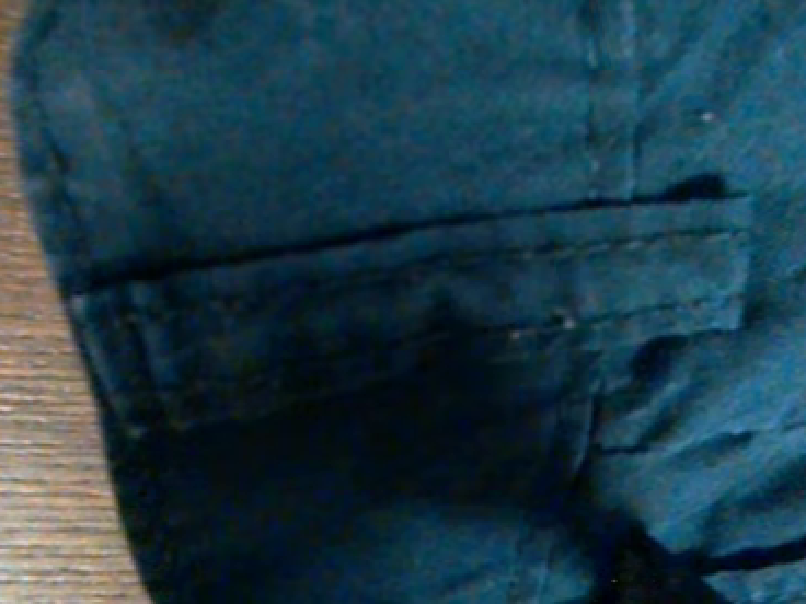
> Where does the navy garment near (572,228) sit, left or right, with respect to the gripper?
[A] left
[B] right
[B]
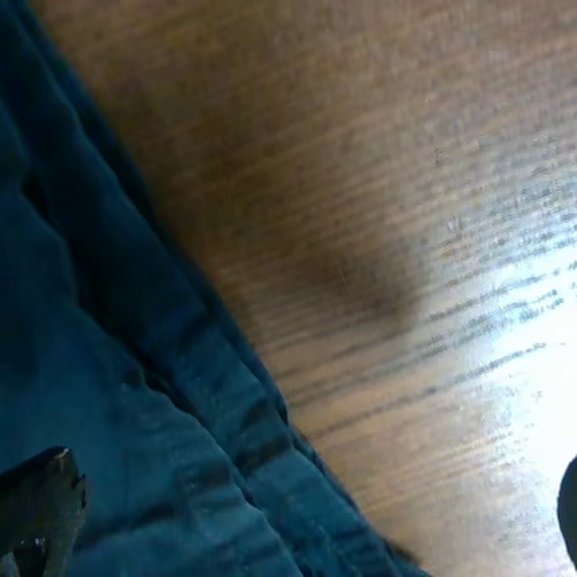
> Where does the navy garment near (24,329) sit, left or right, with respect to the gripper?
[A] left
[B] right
[A]
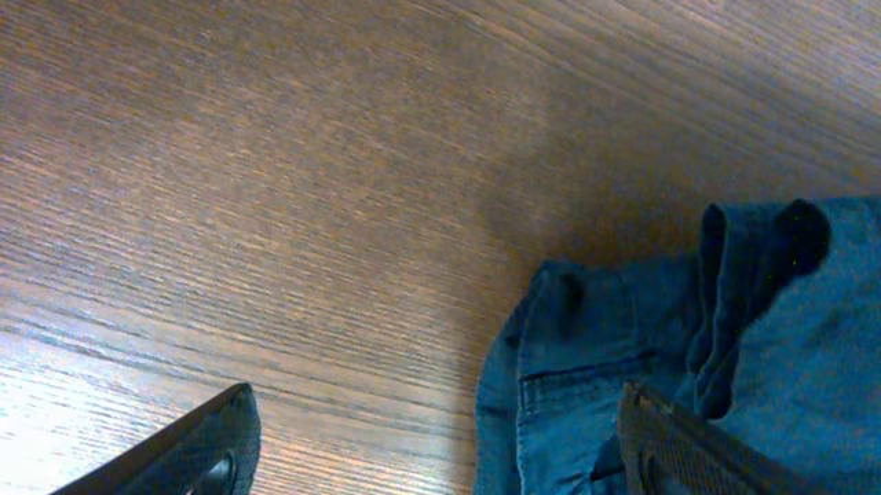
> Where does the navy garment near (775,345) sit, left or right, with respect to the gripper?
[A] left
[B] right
[B]
